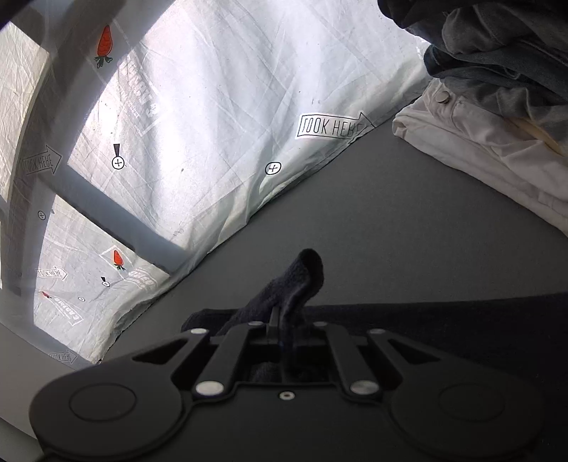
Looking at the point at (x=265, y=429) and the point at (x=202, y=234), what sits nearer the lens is the point at (x=265, y=429).
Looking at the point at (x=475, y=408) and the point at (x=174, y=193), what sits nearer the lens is the point at (x=475, y=408).
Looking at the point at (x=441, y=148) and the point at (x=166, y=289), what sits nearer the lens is the point at (x=441, y=148).
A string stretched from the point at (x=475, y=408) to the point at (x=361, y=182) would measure 12.4 in.
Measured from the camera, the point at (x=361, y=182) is 12.9 in away.
